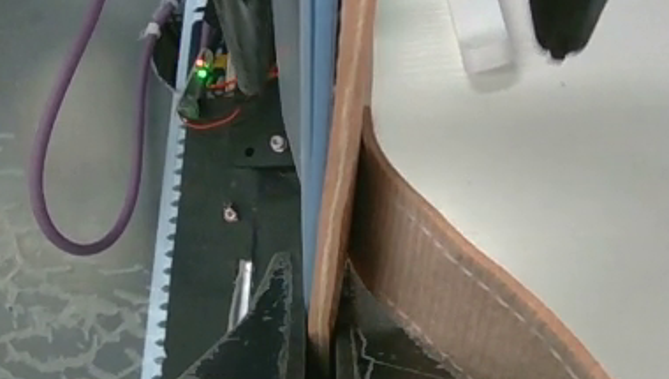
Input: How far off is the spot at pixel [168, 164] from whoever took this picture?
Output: Its depth is about 50.1 cm.
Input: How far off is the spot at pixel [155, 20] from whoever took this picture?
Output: Its depth is about 53.0 cm.
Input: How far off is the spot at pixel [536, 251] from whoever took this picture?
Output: Its depth is about 42.6 cm.
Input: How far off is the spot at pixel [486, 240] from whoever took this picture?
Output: Its depth is about 43.5 cm.
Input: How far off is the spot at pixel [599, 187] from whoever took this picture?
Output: Its depth is about 42.6 cm.
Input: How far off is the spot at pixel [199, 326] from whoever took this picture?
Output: Its depth is about 46.4 cm.
